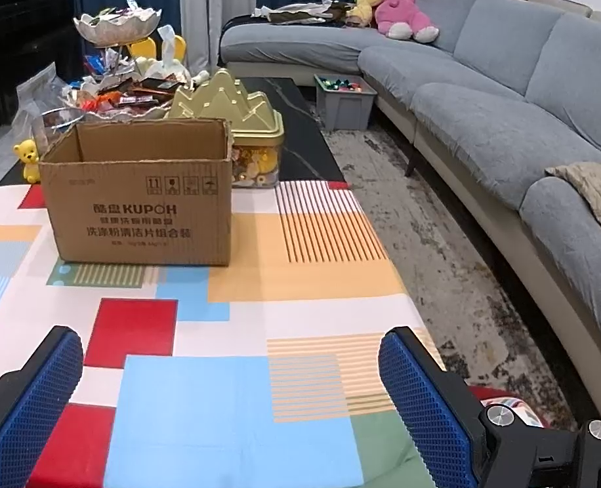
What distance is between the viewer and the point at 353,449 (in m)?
0.342

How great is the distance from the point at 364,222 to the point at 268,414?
0.360 m

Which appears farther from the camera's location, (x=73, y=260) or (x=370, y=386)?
(x=73, y=260)

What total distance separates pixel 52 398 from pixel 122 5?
2948mm

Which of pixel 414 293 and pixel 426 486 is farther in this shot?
pixel 414 293

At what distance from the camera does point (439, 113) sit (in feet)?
4.090

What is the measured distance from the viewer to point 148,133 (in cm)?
53.8

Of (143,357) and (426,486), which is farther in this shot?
(143,357)

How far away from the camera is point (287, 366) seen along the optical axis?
413 millimetres

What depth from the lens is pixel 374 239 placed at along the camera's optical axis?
0.607 m

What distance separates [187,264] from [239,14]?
8.540 feet

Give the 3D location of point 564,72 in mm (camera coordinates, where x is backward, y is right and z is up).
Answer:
(-1292, 1120, 653)

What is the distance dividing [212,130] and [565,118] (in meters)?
1.401

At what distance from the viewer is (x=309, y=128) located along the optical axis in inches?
36.90

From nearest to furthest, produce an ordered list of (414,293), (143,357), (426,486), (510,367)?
(426,486) → (143,357) → (510,367) → (414,293)

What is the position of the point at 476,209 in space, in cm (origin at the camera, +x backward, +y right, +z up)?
(-116.3, 54.4, 9.6)

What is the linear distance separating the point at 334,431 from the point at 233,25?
2.428 m

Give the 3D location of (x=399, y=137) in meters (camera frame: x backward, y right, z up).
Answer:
(-1.988, 0.522, 0.533)

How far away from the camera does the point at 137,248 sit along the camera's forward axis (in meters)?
0.485

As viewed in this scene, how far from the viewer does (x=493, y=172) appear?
982 mm

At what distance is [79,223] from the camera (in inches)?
17.68

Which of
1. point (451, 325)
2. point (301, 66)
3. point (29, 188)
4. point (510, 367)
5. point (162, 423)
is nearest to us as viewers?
point (162, 423)

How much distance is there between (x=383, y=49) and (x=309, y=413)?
6.323 ft
